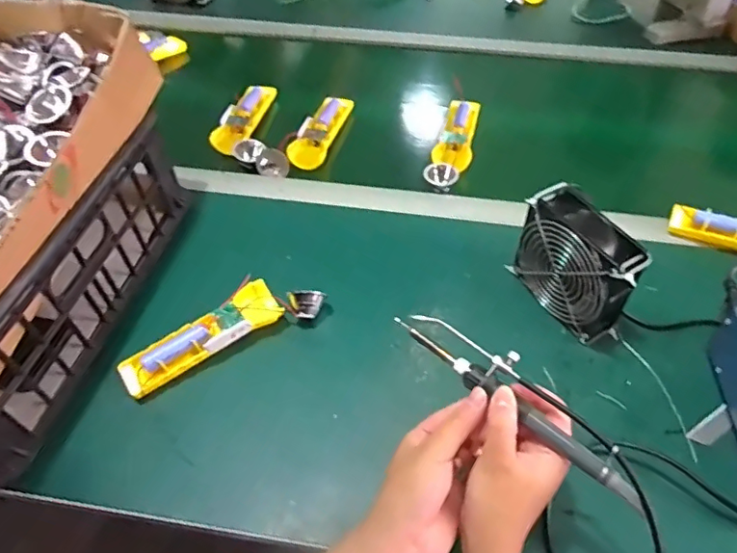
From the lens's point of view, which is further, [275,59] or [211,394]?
[275,59]

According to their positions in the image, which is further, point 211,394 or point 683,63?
point 683,63

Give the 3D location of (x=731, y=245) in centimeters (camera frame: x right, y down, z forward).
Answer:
(42.2, -3.6, 60.6)

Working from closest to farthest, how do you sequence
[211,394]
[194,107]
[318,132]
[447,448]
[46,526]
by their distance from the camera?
[447,448], [211,394], [318,132], [46,526], [194,107]

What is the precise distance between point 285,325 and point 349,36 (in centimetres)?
73.3

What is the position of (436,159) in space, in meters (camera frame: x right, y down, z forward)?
(0.094, -0.159, 0.732)

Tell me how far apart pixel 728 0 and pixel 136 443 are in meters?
1.092

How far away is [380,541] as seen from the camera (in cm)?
35.0

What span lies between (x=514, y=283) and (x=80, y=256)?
441 millimetres

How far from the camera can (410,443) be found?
15.47 inches

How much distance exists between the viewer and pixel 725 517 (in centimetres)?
44.2

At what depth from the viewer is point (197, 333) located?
0.548m

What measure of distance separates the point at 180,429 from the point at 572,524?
36.8cm

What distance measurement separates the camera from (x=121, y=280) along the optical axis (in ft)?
2.009

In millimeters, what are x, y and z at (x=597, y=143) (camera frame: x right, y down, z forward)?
(492, -286, 1136)

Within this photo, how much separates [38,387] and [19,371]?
0.051 meters

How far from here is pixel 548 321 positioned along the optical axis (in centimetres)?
57.1

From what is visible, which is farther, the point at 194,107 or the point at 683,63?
the point at 194,107

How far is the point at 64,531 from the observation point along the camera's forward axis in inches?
43.39

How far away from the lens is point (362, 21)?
117.8 centimetres

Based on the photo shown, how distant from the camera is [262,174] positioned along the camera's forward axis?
726 millimetres

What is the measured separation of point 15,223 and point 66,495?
235 mm

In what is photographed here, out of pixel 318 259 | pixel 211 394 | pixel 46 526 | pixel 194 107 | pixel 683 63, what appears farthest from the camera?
pixel 194 107
